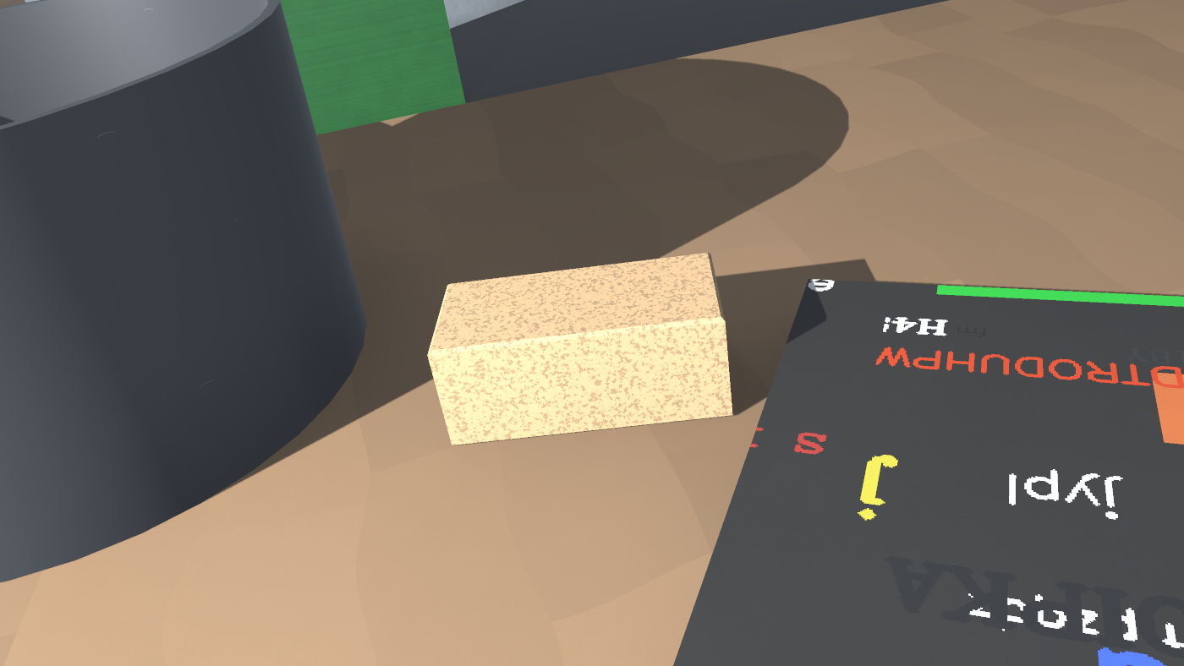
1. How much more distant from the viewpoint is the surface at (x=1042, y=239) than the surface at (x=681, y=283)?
Around 1.9 in
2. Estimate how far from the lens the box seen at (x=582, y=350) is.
Around 8.7 in
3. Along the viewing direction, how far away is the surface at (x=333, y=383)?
Around 10.3 in
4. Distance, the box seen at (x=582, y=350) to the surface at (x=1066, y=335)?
Around 4.3 in
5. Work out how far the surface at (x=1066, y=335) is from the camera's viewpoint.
Around 8.6 in
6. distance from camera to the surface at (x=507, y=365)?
Around 8.8 in
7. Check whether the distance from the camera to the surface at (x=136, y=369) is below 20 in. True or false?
True
